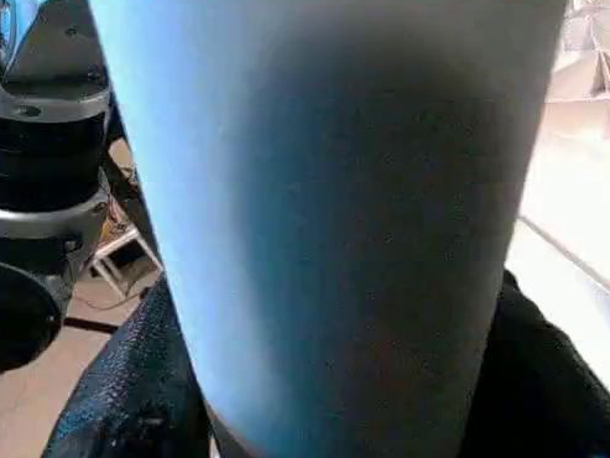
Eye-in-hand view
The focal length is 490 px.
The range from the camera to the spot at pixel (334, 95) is 4.0 cm.
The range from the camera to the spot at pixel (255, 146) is 4.3 cm.
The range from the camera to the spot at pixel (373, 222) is 4.7 cm.
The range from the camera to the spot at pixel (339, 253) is 4.8 cm.
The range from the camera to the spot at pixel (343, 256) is 4.9 cm.
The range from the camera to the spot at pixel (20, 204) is 23.9 cm.
